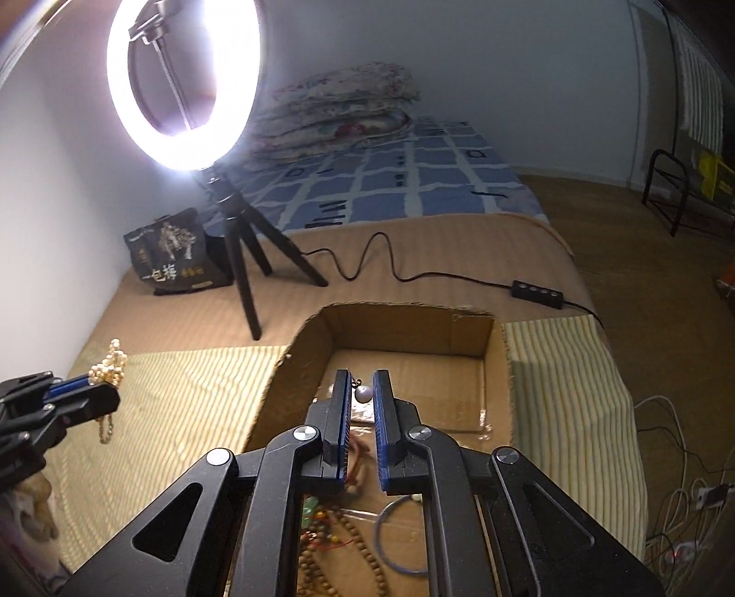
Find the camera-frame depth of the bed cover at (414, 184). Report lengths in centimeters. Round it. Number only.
60
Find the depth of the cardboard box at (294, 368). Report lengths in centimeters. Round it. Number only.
24
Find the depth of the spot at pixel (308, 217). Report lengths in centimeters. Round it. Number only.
58
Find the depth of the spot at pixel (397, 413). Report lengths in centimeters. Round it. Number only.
9
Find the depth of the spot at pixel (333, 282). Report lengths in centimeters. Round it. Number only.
39
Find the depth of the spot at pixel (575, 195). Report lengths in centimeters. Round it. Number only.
105
